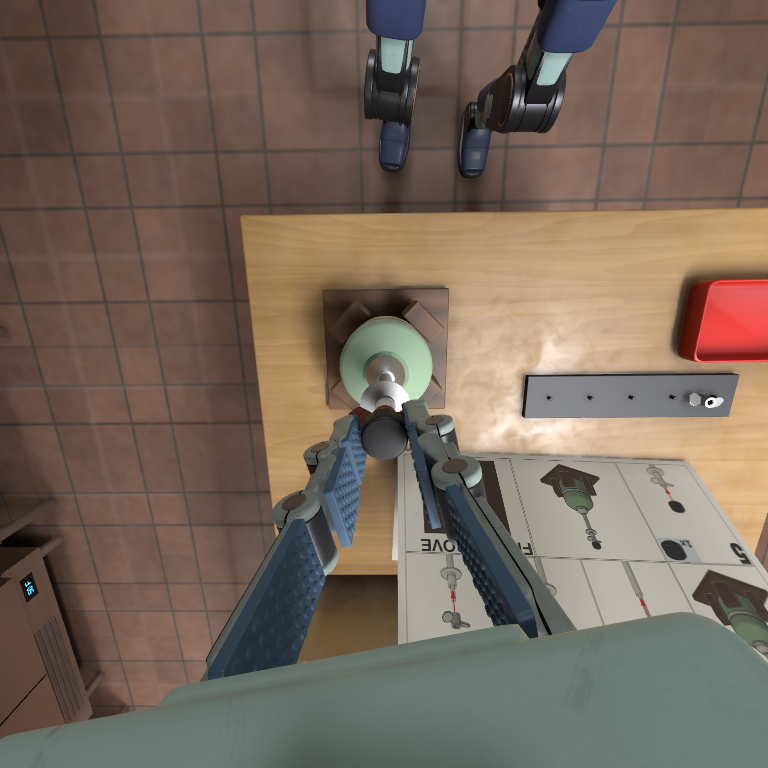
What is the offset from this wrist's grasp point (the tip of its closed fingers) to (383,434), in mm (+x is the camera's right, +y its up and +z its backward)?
(0, 4, -6)

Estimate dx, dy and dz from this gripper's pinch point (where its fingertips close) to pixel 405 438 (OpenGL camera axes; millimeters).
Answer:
(11, 2, -6)

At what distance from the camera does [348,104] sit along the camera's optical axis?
102.7cm

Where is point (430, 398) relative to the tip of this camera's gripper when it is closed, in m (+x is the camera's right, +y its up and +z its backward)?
(0.055, 0.013, -0.229)

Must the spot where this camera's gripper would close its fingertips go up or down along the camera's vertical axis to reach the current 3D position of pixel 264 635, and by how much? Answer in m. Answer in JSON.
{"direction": "down", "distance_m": 0.026}

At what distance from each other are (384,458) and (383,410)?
0.025 metres

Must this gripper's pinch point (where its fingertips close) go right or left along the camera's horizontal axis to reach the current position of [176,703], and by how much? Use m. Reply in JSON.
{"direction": "left", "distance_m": 0.029}

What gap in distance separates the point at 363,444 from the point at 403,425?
0.023 metres

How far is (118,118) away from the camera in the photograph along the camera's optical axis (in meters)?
1.042

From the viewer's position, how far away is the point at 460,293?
1.422 feet

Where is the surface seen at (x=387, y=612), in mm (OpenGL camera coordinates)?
(5, -359, -528)

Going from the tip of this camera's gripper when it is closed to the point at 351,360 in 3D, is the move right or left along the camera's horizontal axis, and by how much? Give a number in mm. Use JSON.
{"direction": "left", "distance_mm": 32}

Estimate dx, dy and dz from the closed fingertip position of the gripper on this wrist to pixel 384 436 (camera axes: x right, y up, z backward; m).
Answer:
(0.000, 0.003, -0.006)

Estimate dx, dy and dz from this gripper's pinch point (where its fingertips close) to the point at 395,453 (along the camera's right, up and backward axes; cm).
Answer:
(0.6, -0.6, -0.8)

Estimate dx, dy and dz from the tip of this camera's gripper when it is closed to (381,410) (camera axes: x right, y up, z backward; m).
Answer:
(-0.001, 0.016, -0.014)

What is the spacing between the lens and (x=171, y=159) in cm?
106.9

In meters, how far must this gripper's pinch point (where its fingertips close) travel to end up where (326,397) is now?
0.314

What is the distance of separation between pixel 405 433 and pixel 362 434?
0.87 inches

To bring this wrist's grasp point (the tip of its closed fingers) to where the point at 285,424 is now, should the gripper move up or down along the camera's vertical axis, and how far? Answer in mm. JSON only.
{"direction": "down", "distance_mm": 28}

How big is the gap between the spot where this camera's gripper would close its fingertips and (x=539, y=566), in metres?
0.327
